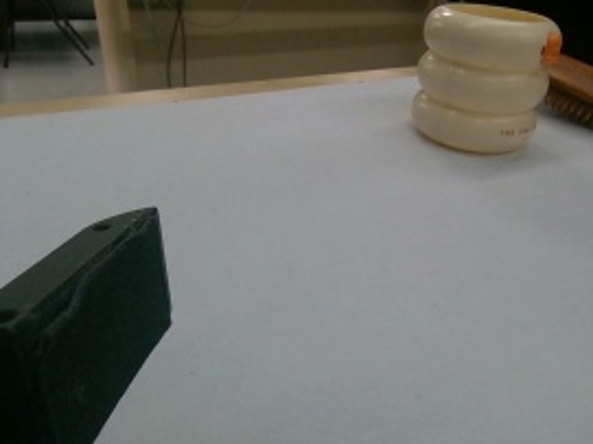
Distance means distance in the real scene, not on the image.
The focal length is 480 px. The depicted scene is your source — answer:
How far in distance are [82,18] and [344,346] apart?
3490 mm

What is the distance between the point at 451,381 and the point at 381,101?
1.128 ft

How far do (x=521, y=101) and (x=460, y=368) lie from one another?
23.4 cm

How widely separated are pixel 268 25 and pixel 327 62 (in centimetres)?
26.8

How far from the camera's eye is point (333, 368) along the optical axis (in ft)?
0.60

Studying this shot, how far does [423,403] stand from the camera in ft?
0.56

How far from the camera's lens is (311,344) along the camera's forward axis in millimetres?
194

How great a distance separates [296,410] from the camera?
16.8cm

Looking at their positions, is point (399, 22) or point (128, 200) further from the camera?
point (399, 22)

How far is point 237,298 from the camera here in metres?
0.22

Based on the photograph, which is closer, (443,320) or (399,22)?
(443,320)

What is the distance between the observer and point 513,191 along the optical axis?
12.34 inches

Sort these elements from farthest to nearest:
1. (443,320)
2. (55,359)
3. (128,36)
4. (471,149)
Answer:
(128,36) → (471,149) → (443,320) → (55,359)

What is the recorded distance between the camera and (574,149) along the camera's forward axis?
1.250 feet

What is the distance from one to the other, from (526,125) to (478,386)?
0.25 m

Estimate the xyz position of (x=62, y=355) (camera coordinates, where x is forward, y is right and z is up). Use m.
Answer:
(0.065, -0.030, -0.017)

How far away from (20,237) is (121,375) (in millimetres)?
206

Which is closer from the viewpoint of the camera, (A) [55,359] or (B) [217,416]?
(A) [55,359]

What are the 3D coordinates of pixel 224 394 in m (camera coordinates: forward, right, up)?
(0.173, -0.025, -0.062)

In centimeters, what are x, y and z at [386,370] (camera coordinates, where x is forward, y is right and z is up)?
(18.3, 3.5, -5.8)

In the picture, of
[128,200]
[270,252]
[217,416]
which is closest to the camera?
[217,416]

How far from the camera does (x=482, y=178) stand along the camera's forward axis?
0.33 metres

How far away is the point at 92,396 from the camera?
0.07m
